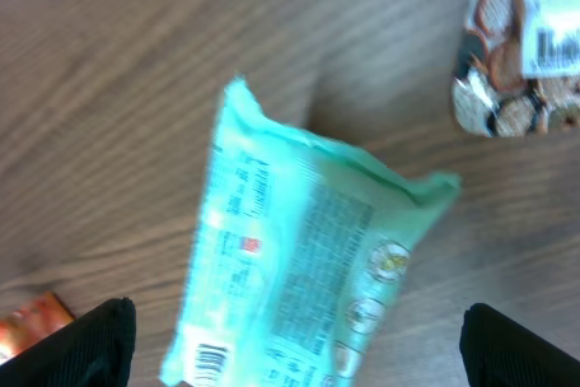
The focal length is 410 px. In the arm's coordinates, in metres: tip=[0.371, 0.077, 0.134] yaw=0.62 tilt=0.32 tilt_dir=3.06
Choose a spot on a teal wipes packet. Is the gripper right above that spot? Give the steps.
Teal wipes packet: at (314, 222)
Where the gripper would land: (331, 254)
Offset right in the picture ≈ -0.006 m
Offset up in the picture ≈ 0.010 m
Picture right, in the arm's axes = (cos(yaw), sin(yaw)) = (cos(0.62), sin(0.62)) = (0.814, 0.581)
Picture up, in the arm's axes = (-sin(yaw), cos(yaw)) = (-0.581, 0.814)
Move = offset right × picture right + offset up × picture up = -0.006 × (0.814, 0.581) + 0.010 × (-0.581, 0.814) = (-0.011, 0.005) m
Goal = tip + move = (0.371, 0.077) + (-0.011, 0.005) = (0.360, 0.082) m
Length of the move = √((-0.011)² + 0.005²) = 0.012 m
Lined up (within 0.02 m)? 0.012 < 0.02, so yes
